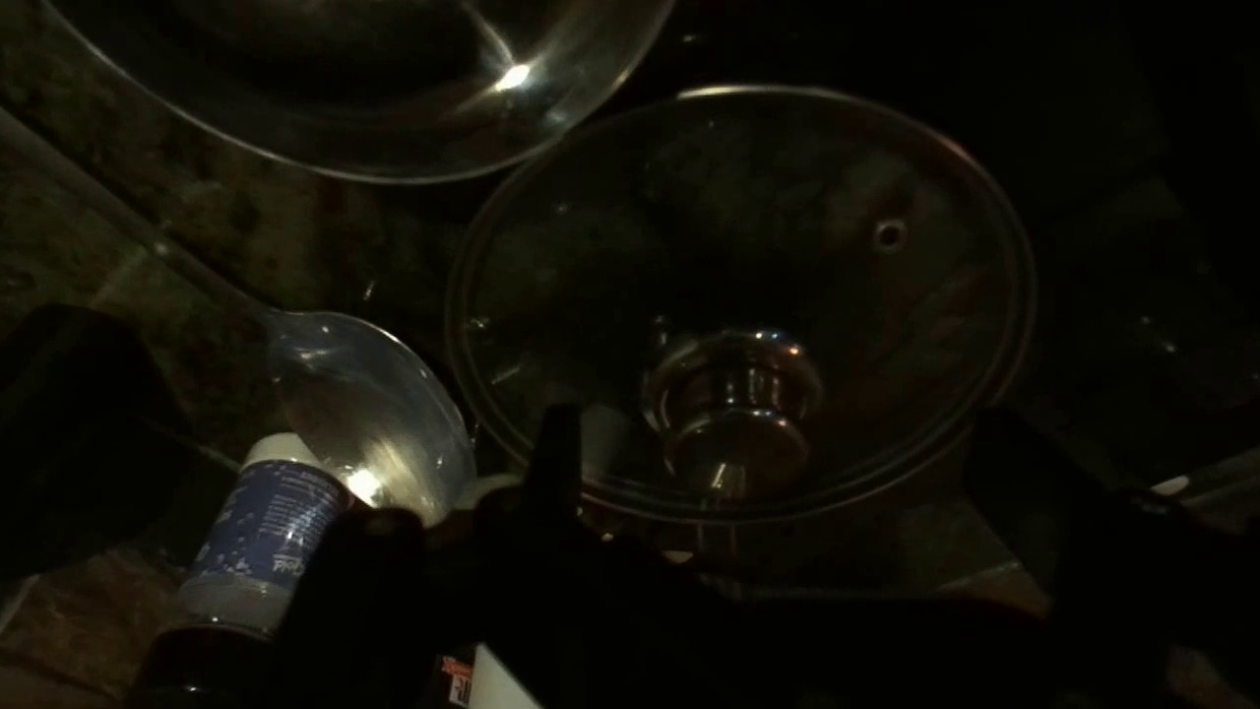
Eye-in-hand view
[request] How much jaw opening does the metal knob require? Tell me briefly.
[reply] Probably around 2.1in.
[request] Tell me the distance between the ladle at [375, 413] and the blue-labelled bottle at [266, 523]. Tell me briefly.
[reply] About 2.2in apart.
